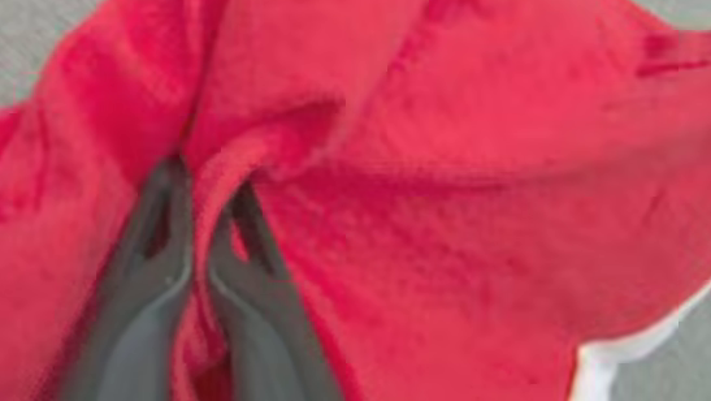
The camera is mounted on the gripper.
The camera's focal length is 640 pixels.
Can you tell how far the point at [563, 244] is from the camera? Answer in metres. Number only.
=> 0.145
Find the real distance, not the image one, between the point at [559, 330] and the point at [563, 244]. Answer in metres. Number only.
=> 0.018
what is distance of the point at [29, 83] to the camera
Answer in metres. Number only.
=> 0.105
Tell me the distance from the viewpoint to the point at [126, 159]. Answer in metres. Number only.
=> 0.105
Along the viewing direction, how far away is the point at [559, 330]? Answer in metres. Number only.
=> 0.146
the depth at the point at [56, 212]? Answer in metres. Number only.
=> 0.095
